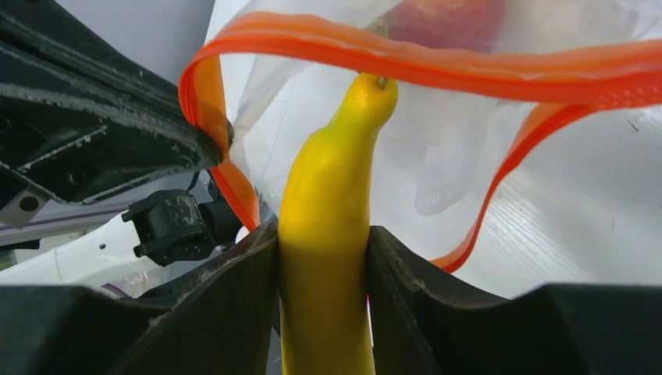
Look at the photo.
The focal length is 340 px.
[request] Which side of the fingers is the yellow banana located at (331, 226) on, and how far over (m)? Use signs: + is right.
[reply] 0.004
